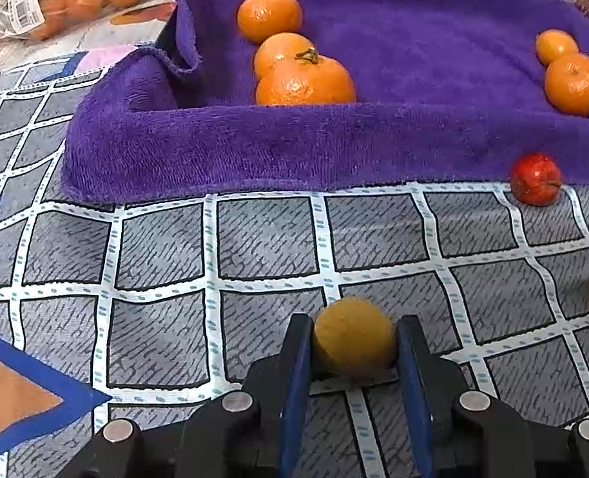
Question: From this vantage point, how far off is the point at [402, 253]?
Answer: Looks like 14.5 centimeters.

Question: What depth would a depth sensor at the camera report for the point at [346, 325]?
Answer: 10.8 centimeters.

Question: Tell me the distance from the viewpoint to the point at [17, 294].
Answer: About 12.8 centimeters from the camera.

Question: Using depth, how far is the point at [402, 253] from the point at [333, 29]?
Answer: ~18.4 centimeters

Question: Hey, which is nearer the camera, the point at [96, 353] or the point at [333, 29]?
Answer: The point at [96, 353], it seems.

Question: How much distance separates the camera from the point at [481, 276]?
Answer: I'd estimate 13.8 centimeters.

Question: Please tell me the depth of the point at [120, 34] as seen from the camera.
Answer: Estimated at 26.5 centimeters.

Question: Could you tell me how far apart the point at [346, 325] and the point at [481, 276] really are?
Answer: Looks like 6.4 centimeters.

